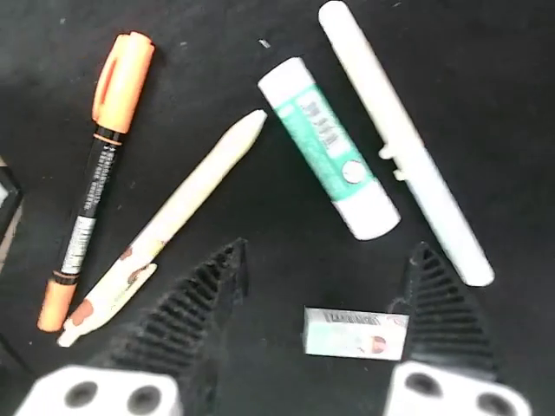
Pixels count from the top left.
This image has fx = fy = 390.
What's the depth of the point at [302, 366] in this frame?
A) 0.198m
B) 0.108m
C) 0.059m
A
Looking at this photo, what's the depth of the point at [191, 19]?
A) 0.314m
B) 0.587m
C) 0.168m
C
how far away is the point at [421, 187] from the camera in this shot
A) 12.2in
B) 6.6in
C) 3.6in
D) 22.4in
B
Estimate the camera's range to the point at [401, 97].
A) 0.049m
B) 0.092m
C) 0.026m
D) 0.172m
D
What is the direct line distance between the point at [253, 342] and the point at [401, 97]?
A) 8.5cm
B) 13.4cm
B
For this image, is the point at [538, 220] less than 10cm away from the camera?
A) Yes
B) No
B
